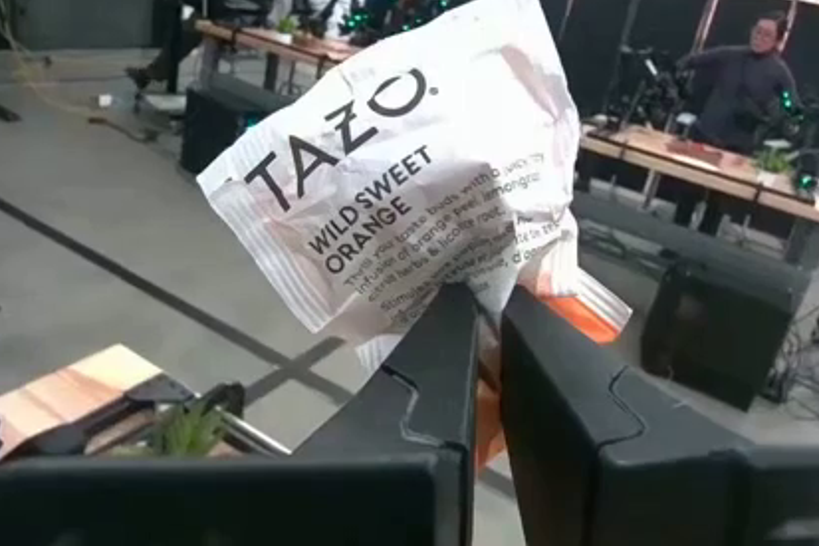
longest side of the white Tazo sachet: 6.0 cm
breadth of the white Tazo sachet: 4.1 cm
